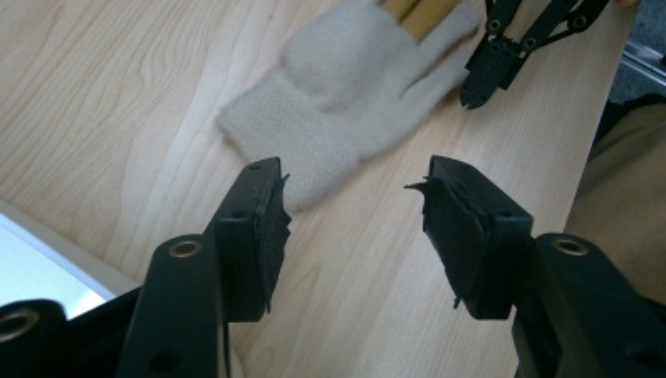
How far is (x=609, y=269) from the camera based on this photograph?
67 mm

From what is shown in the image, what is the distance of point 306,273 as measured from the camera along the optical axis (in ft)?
0.672

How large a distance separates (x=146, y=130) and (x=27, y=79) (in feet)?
0.267

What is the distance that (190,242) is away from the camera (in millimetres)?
77

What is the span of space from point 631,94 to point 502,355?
1.047m

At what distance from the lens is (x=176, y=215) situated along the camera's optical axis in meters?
0.208

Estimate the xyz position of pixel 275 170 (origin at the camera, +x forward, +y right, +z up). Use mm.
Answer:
(105, -16, 5)

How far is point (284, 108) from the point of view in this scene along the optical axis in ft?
0.694

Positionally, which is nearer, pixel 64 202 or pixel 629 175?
pixel 64 202

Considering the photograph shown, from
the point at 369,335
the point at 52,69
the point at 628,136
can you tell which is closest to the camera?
the point at 369,335

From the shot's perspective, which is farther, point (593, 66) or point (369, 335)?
point (593, 66)

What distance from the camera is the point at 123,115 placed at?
221 mm

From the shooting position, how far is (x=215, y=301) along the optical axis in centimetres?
6.1

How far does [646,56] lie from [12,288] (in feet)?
4.347

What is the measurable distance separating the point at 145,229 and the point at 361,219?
0.124 m

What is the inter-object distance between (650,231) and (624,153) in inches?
2.53

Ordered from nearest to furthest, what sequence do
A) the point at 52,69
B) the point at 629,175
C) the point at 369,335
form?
the point at 369,335 < the point at 52,69 < the point at 629,175

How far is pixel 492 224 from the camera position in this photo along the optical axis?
0.254 feet

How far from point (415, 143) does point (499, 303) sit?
162mm

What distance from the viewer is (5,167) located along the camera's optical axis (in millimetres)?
206

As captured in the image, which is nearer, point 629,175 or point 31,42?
point 31,42

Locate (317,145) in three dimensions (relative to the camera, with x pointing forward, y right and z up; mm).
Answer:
(211, -9, 25)

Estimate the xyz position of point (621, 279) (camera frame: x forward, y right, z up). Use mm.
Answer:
(64, 51, -16)
